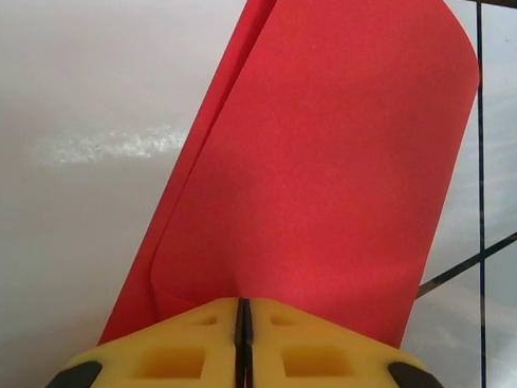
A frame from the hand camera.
tool-frame planar gripper move to the red paper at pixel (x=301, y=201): 14mm to the right; 18mm up
fingertip plane to the red paper: 20mm
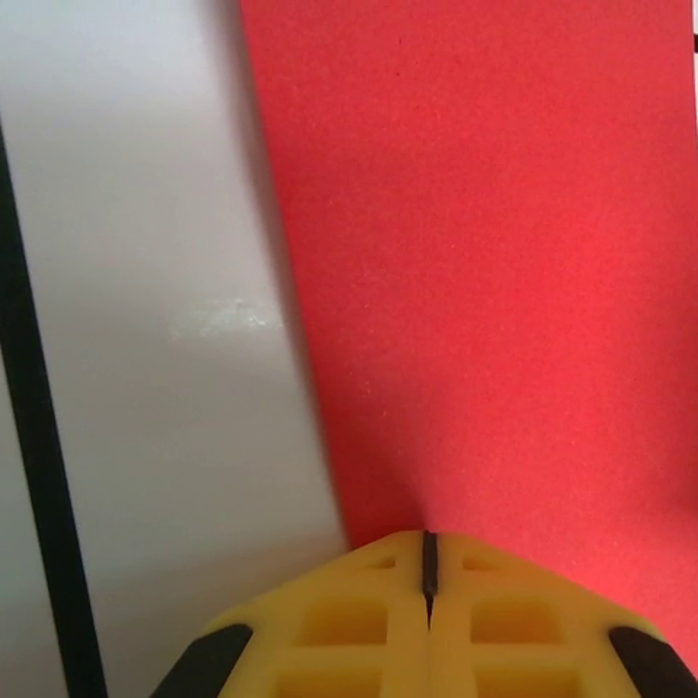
tool-frame planar gripper move to the red paper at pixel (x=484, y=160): 9mm to the right; 58mm up
fingertip plane to the red paper: 32mm
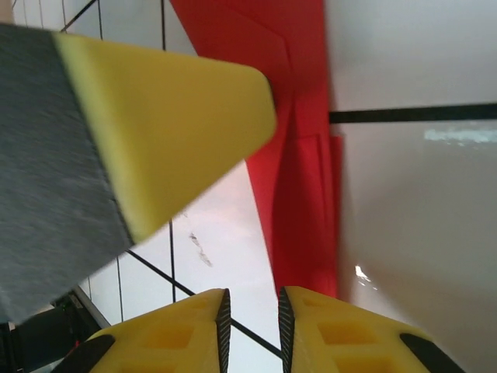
tool-frame planar gripper move to the red paper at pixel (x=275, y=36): 8mm to the right; 73mm up
fingertip plane to the red paper: 58mm
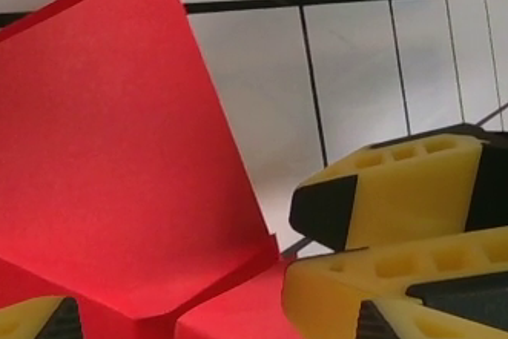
fingertip plane to the creased red paper plane at pixel (x=54, y=158): 52mm
